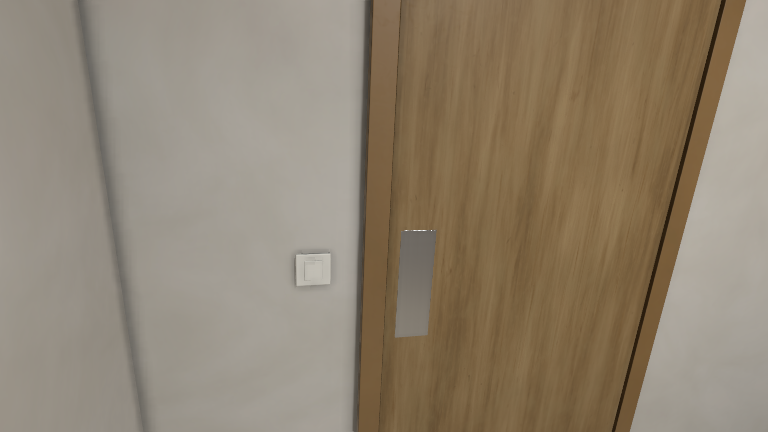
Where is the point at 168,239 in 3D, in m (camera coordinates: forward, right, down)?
(1.025, -0.482, 0.053)

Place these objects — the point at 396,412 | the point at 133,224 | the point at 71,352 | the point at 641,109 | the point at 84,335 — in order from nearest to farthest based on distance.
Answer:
the point at 71,352, the point at 84,335, the point at 133,224, the point at 641,109, the point at 396,412

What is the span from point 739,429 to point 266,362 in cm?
170.4

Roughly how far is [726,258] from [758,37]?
625 mm

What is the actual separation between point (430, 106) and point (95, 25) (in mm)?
680

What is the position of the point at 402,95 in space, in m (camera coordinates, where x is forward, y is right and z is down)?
(1.007, 0.041, -0.265)

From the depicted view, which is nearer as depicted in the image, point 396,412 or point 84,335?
point 84,335

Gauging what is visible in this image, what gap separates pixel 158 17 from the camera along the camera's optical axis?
0.884 meters

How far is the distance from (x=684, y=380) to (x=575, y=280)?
64.1cm

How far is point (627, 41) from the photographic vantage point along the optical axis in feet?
3.517

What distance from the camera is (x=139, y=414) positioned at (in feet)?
3.744

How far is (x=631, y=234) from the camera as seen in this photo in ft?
4.114

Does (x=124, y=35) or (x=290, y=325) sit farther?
(x=290, y=325)

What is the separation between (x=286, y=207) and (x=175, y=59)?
37.7 centimetres

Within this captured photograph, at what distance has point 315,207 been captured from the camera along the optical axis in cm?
107.0

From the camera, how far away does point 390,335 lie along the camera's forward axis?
1.202 meters

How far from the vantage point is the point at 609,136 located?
3.750ft

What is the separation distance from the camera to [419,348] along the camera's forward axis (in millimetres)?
1234

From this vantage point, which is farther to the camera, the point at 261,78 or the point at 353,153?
the point at 353,153

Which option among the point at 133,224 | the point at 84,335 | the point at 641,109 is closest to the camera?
the point at 84,335

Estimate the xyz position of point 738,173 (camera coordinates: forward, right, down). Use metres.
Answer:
(1.286, 0.994, -0.119)

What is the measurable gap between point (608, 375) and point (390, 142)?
1.016 m

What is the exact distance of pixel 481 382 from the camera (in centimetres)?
131.6
